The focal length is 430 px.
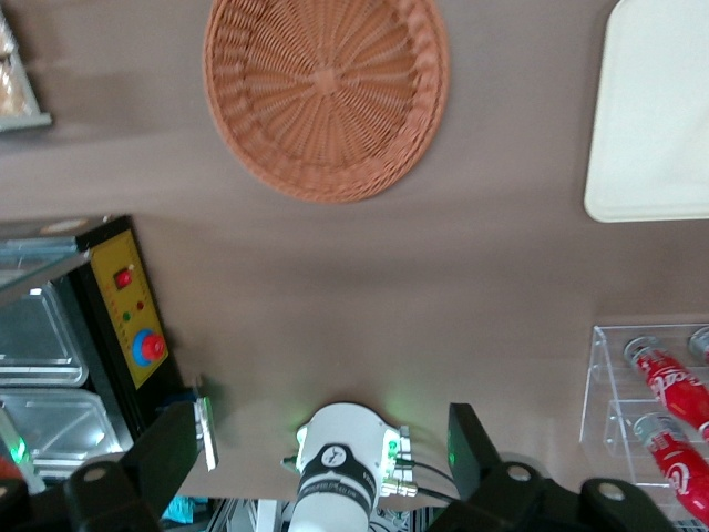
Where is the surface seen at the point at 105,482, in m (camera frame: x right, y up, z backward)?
(-0.060, -0.051, -0.102)

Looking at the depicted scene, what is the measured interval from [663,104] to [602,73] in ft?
0.271

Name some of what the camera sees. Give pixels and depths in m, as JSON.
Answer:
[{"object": "basket", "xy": [328, 95], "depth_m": 0.551}, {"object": "tray", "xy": [643, 145], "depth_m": 0.529}]

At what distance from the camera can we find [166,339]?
29.86 inches

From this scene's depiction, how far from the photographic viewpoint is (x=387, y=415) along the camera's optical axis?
757 millimetres

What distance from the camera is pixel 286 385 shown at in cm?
76.1

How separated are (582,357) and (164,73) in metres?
0.733

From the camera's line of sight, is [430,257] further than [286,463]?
No

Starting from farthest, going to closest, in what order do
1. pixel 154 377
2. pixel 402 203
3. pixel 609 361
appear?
pixel 154 377
pixel 609 361
pixel 402 203

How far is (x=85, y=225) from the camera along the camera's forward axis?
0.615 meters

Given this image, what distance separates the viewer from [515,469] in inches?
4.13

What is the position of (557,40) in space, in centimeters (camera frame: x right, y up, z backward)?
(23.5, 27.2, -50.1)

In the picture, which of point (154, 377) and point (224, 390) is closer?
point (154, 377)

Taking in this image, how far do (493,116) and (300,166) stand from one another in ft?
0.848

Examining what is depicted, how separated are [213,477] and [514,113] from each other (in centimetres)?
87.0

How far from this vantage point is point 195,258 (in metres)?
0.685

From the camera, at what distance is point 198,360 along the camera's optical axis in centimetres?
76.7

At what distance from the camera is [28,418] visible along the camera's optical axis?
0.719m
